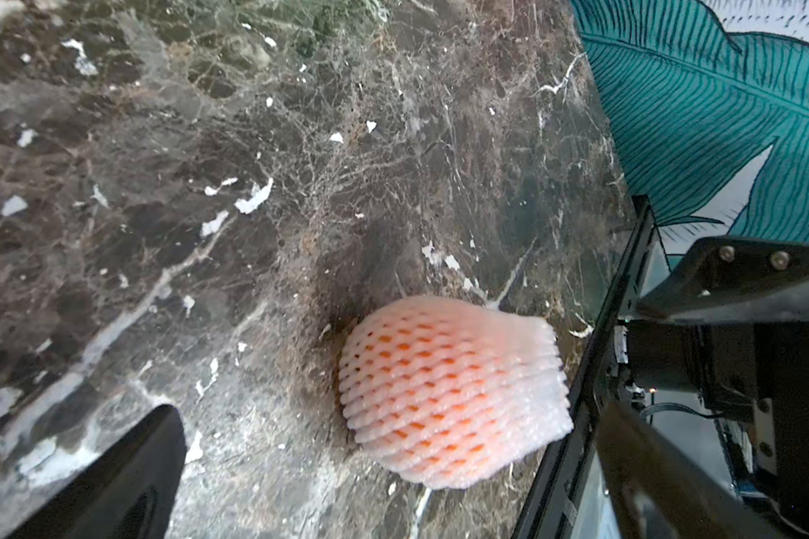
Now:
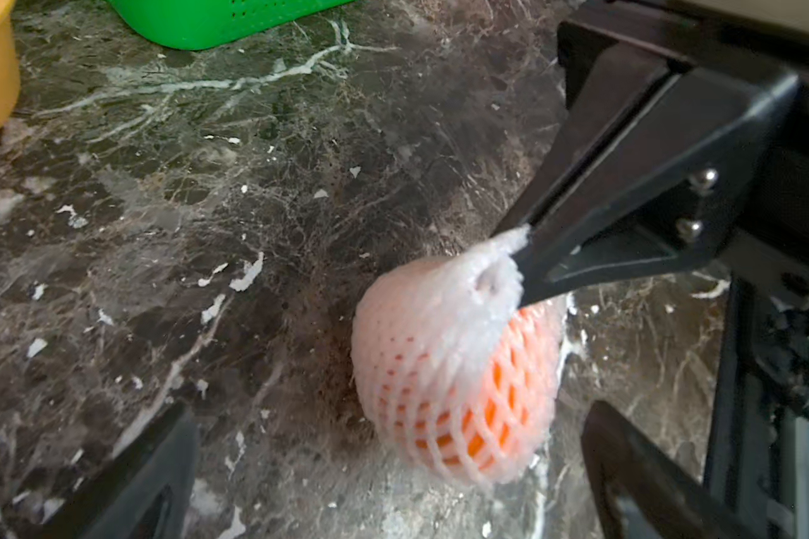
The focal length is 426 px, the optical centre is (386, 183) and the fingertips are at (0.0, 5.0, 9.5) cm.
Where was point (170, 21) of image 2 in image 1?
out of view
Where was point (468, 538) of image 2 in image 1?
[379, 494]
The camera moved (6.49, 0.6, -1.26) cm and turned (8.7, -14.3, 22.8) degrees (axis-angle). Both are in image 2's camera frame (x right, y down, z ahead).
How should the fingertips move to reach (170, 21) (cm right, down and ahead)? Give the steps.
Match in image 1: out of view, so can't triangulate
Depth by eye ≈ 22.2 cm
Right of the camera ≈ -11.2 cm
Down from the camera ≈ -7.9 cm
From the fingertips = (right, down, depth) − fingertips = (-11.2, -7.9, 22.2) − (0.0, 5.0, 9.5) = (-11.2, -12.9, 12.7) cm
Would the fingertips close on that exact spot? no
